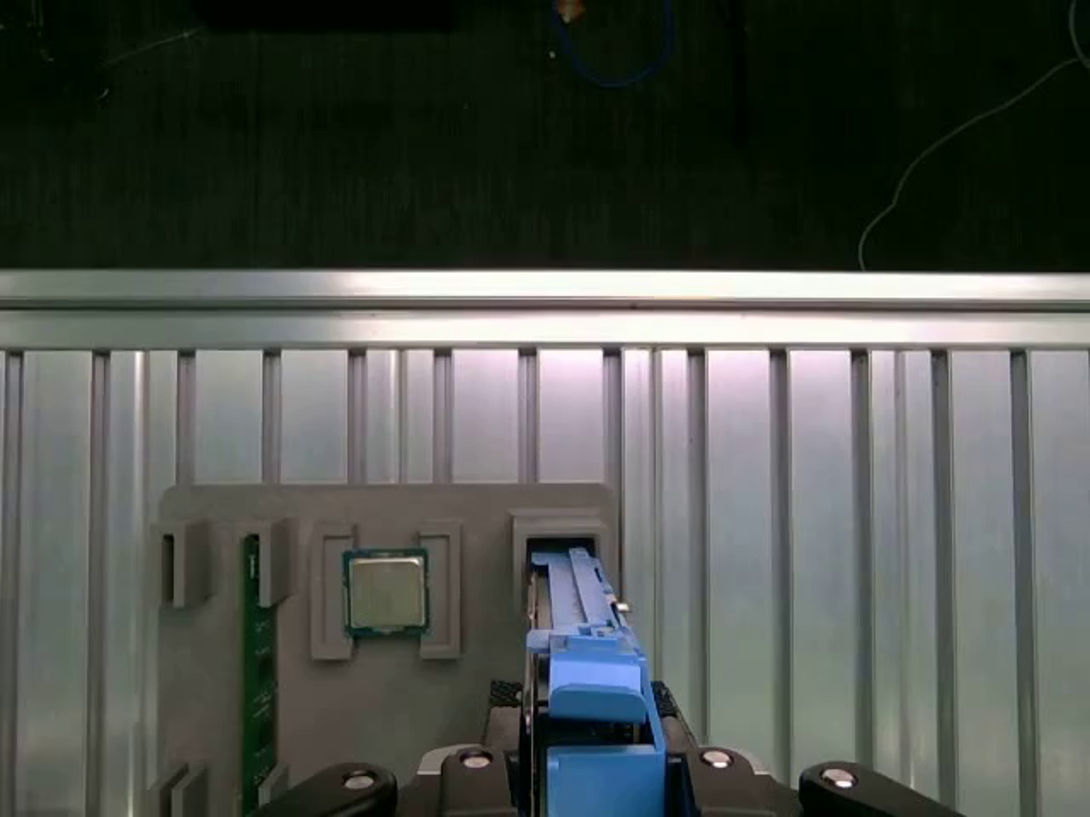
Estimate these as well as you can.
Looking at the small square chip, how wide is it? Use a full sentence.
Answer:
The small square chip is roughly 36mm across.
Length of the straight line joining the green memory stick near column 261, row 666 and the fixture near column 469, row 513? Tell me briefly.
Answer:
Straight-line distance, the green memory stick to the fixture: 110mm.
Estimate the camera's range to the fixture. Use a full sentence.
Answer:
Relative to the camera, the fixture sits at a depth of 303mm.
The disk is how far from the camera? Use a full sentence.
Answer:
The disk sits 130mm from the camera.
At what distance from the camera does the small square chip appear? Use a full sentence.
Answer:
In this image, the depth of the small square chip is roughly 289mm.
